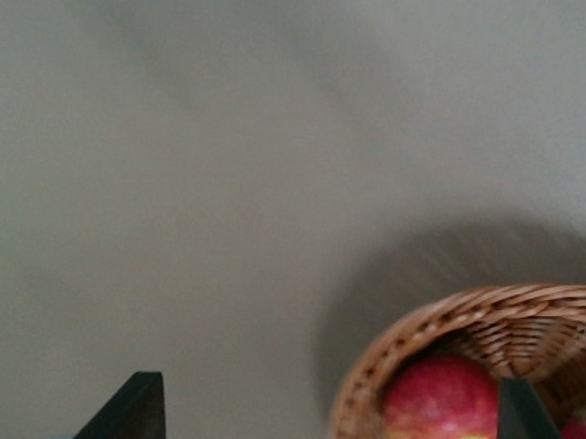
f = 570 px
**Give an estimate of the distance between the apple at x=444, y=422 and the point at x=362, y=53. Use inches.**
About 8.3 in

**From the camera's point of view, is the apple at x=444, y=422 or the point at x=428, y=218 farther away?**
The point at x=428, y=218

**Need to know the nearer one: the point at x=362, y=53 or the point at x=44, y=97.**
The point at x=362, y=53

**Along the viewing direction, how far away is the point at x=299, y=400? Use inches.**
About 16.4 in

**Let me check the distance from the point at x=44, y=97 to the point at x=428, y=218. Use inches.**
About 10.8 in

**When you look at this photo, can you tell me which of the two, the point at x=352, y=135 or the point at x=115, y=267, is positioned farther away from the camera that took it?**
The point at x=115, y=267

**camera to the point at x=273, y=337 distance pls
Use inches.**
About 16.1 in

